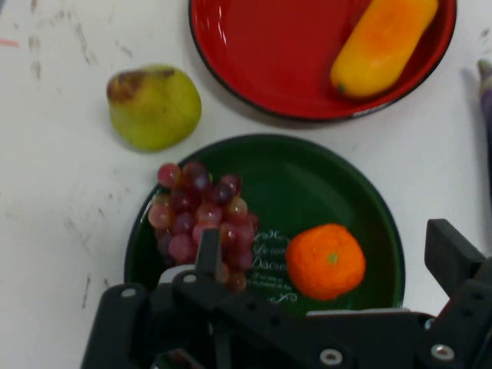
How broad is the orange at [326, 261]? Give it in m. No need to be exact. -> Close to 0.06m.
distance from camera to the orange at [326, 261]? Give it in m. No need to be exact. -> 0.35m, roughly.
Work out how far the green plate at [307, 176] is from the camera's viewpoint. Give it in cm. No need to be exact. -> About 41cm.
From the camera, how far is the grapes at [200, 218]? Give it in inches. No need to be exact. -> About 14in from the camera.
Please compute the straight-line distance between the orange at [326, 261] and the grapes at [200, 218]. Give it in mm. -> I'd say 100mm.
